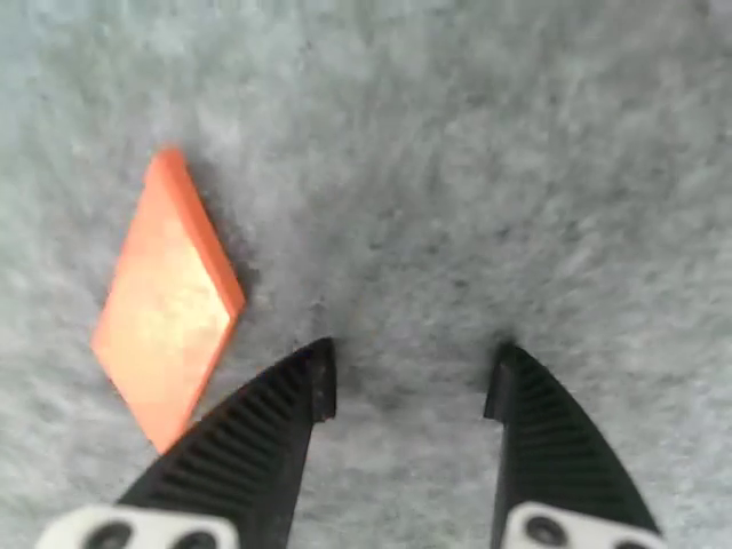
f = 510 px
Tell me how far into the scene pixel (86, 399) sits, measured from the camera. [cm]
From the viewpoint of this photo, pixel (86, 399) is 12.4 centimeters away.
depth from camera for pixel (161, 348)
[cm]
In this image, the depth of pixel (161, 348) is roughly 11.1 centimeters.
how far away is pixel (297, 113) from the camera in this shot
[cm]
Pixel (297, 113) is at a depth of 9.1 centimeters.
Find the difference in distance from the camera, pixel (395, 358) versus pixel (388, 70). [cm]
The depth of pixel (395, 358) exceeds that of pixel (388, 70) by 2.8 centimeters.
What's the spatial distance between pixel (372, 104) and pixel (388, 70)? [cm]
Straight-line distance, pixel (372, 104) to pixel (388, 70): 0.6 centimeters.
Guess how far pixel (372, 104) is from the lens. [cm]
The range from the camera to pixel (372, 104) is 9.0 centimeters.
What's the z-distance of pixel (137, 124) from the camera? [cm]
Judging by eye, pixel (137, 124) is 9.3 centimeters from the camera.
